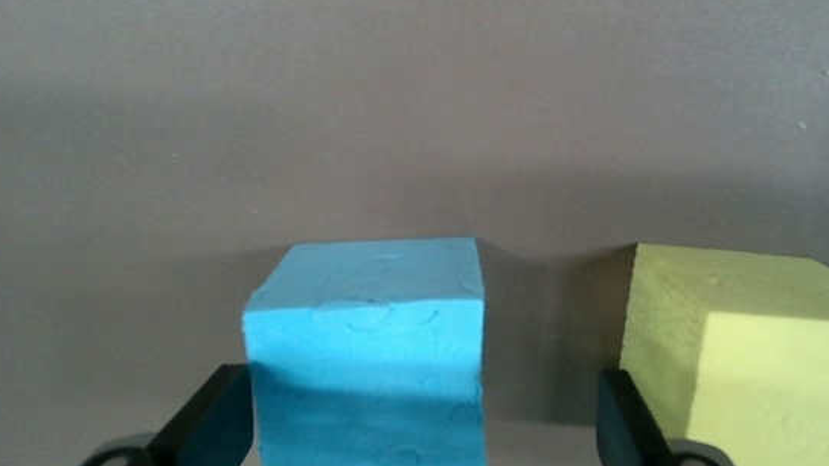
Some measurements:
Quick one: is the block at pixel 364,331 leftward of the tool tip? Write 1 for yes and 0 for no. 1
